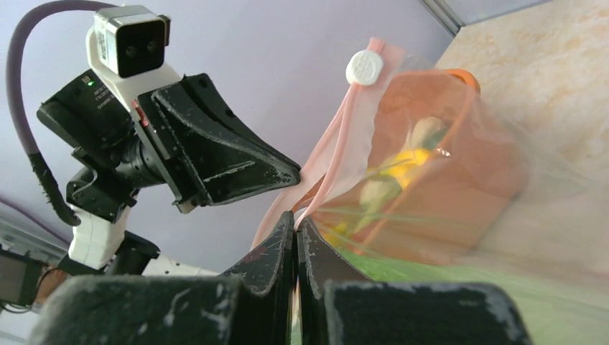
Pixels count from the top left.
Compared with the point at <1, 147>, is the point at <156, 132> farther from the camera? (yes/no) no
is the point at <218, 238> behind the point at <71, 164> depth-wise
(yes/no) yes
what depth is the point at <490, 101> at 55.5 cm
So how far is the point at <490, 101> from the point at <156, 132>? 56.1 cm
